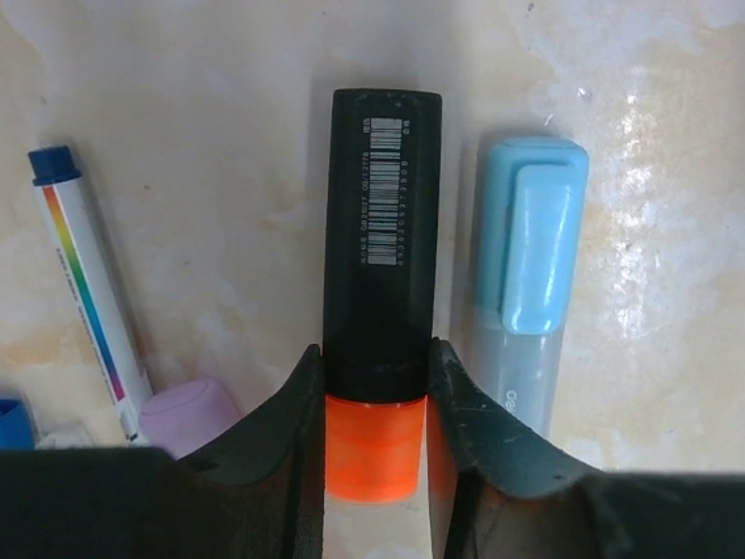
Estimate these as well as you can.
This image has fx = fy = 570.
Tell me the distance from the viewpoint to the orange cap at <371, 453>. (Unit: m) 0.145 meters
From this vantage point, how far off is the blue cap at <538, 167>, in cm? 12.5 centimeters
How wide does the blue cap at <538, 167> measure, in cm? 2.2 centimeters
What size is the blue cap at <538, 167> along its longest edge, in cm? 4.6 centimeters
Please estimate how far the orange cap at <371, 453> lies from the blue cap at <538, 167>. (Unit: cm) 8.1 centimeters
